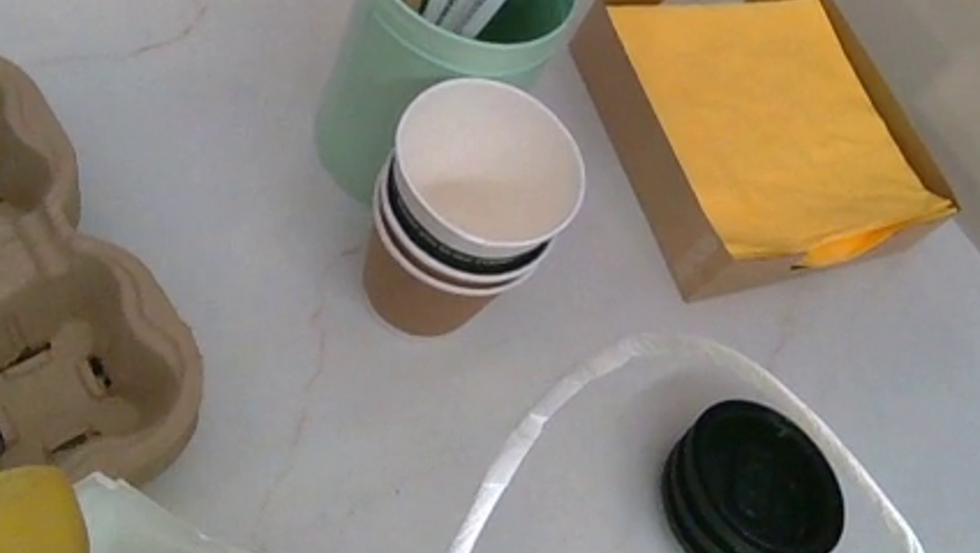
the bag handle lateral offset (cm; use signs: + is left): -7.1
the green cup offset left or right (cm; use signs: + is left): 6.4
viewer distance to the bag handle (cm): 53.1
